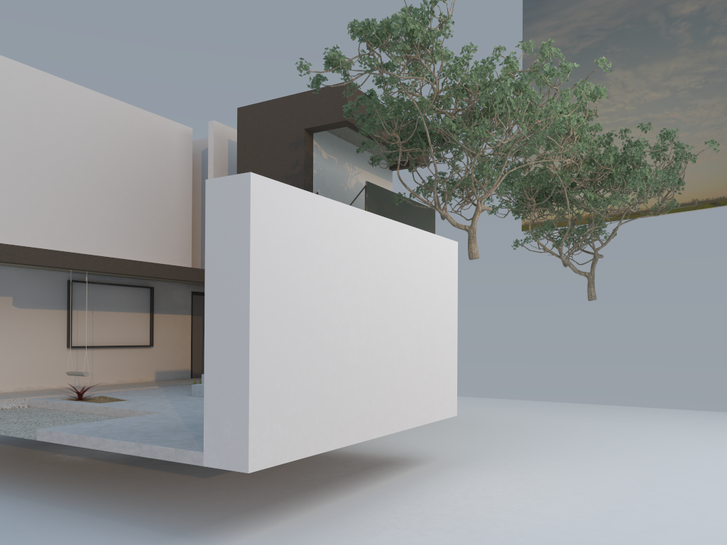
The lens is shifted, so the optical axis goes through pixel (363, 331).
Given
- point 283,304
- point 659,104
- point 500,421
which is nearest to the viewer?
point 283,304

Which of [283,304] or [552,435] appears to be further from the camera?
[552,435]

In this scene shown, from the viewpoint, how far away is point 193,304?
14.6 m

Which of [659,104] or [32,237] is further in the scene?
[659,104]

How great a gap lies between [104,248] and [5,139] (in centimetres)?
258

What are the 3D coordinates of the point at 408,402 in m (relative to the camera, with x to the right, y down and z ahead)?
(0.52, 0.82, 7.26)

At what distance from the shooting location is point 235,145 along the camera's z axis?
47.8 feet

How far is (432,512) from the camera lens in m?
6.10

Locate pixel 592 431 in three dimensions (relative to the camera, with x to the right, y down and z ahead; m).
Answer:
(4.14, 1.81, 11.34)

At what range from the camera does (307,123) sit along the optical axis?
40.2 feet

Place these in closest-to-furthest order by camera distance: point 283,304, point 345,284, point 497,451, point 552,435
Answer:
1. point 283,304
2. point 345,284
3. point 497,451
4. point 552,435

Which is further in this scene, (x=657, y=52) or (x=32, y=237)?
(x=657, y=52)

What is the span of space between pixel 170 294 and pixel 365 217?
8718mm

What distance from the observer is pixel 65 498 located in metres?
6.55

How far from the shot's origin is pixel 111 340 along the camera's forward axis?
498 inches

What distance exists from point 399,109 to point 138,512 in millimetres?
6773

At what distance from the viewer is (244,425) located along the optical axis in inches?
194

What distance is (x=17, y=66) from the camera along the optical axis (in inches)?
433

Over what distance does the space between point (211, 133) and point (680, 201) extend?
547 inches

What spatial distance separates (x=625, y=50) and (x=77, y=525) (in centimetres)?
2125

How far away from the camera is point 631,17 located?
20.1 metres

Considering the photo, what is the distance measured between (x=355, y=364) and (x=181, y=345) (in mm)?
8970

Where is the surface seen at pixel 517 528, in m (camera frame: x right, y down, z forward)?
(1.39, 1.76, 5.62)
